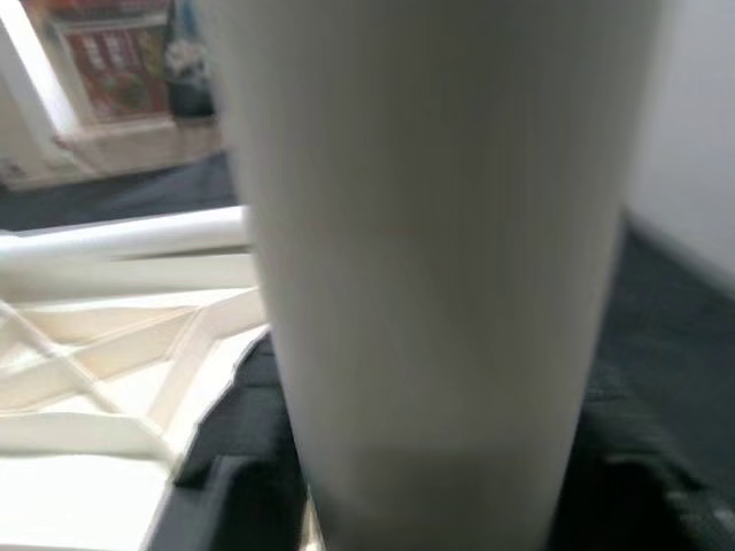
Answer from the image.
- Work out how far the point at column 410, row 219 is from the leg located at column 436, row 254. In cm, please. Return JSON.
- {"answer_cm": 0.4}
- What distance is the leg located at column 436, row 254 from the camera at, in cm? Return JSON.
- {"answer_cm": 4.6}
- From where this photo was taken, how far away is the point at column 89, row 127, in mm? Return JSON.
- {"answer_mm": 939}
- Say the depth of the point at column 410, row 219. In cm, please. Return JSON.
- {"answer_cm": 4.5}
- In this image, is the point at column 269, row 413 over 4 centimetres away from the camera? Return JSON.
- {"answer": true}
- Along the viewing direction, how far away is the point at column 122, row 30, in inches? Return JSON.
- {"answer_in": 33.8}
